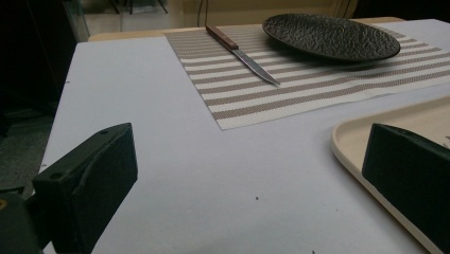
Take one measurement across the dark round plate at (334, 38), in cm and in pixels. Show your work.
Actual size ≈ 20.0 cm
Edge pixels: (264, 24), (398, 50)
Size in the image = √((398 − 264)² + (50 − 24)²) = 136 px
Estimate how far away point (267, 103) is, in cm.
24.3
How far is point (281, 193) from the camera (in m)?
0.159
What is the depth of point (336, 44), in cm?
35.7
